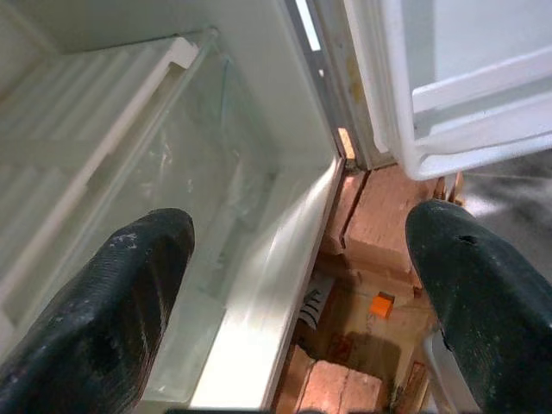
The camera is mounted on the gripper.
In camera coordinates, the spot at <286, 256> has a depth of 454 mm.
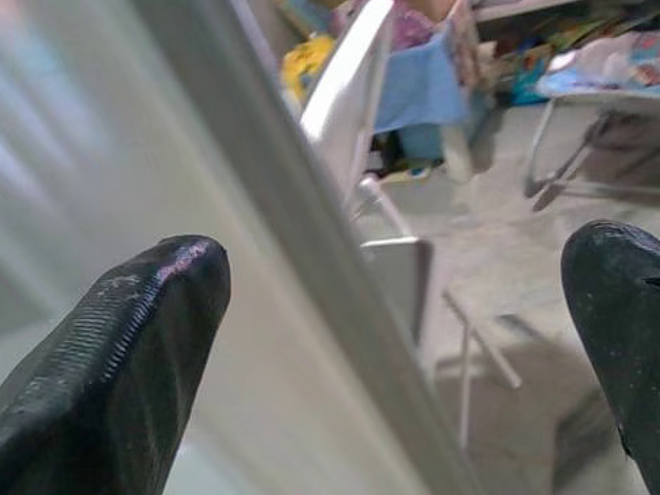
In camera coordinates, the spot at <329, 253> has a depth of 238 mm.
